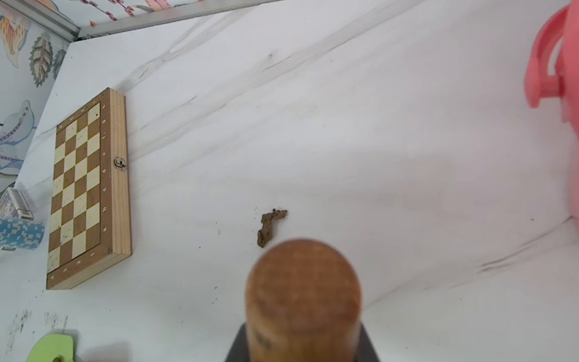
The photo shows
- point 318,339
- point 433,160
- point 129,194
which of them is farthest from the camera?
point 129,194

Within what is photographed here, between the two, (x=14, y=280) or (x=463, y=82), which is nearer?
(x=463, y=82)

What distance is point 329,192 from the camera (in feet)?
1.091

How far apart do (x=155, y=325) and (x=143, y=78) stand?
0.334m

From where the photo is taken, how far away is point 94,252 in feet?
1.426

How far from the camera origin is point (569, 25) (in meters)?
0.109

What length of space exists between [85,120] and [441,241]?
1.670ft

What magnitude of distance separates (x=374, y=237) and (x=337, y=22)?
0.737ft

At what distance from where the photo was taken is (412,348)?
0.270 metres

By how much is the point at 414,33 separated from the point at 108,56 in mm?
520

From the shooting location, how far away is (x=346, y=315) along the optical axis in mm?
65

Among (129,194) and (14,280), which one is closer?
(129,194)

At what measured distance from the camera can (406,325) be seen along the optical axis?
0.276 metres

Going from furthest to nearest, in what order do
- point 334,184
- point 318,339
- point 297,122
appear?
point 297,122, point 334,184, point 318,339

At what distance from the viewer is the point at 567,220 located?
23.9 cm

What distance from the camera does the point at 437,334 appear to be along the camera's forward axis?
264 mm

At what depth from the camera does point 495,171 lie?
0.267 m

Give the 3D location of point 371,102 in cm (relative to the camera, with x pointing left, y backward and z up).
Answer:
(-8.1, -33.2, 7.3)

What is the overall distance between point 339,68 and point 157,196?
271 millimetres

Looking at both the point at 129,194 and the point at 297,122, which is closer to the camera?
the point at 297,122

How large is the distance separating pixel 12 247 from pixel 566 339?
710mm

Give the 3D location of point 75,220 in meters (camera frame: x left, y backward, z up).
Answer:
(0.282, -0.470, -0.046)

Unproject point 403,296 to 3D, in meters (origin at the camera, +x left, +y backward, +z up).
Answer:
(-0.091, -0.280, -0.084)
